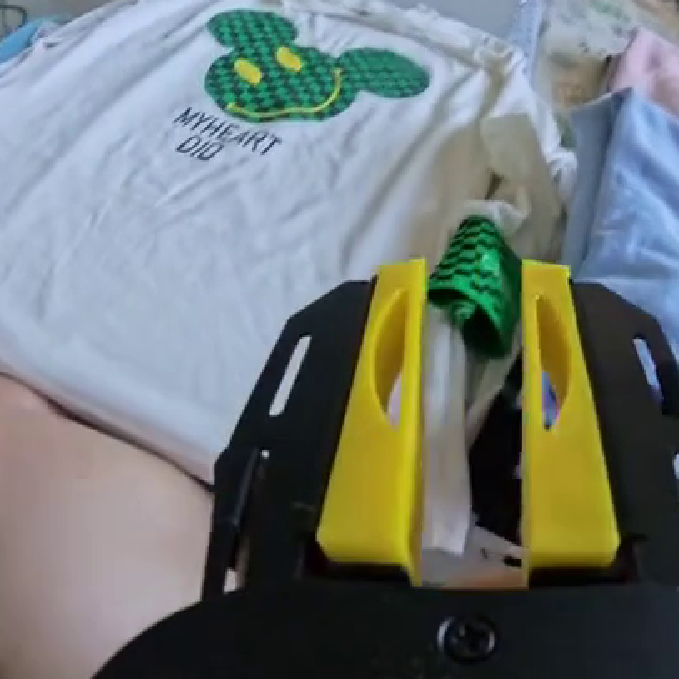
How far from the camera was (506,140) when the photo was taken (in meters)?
0.555

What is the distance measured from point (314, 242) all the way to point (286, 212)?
0.159ft

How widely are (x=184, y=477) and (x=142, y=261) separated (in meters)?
0.199

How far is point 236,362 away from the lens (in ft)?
1.275

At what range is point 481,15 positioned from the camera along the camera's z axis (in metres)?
0.846

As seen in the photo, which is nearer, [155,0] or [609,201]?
[609,201]

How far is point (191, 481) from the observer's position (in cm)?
34.6

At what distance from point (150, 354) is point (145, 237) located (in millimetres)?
126

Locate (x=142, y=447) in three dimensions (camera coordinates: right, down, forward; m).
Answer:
(-0.150, 0.081, 0.349)

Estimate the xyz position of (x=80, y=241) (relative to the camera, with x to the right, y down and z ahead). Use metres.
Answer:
(-0.252, -0.084, 0.427)

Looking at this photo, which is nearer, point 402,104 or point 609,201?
point 609,201

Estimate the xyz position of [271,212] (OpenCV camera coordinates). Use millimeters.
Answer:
(-73, -125, 473)

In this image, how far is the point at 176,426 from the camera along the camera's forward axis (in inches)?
13.88

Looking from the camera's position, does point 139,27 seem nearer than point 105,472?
No

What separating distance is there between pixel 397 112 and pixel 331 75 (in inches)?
4.72

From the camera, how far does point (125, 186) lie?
47.1 centimetres

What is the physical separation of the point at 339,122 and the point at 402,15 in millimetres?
373

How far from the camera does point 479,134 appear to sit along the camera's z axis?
0.575 meters

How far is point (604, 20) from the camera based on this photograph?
105.9cm

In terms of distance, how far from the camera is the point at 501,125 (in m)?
0.566

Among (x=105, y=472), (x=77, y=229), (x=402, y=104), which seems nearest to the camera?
(x=105, y=472)

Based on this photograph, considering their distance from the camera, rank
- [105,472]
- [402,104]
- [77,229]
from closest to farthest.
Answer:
1. [105,472]
2. [77,229]
3. [402,104]

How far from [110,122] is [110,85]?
82 mm
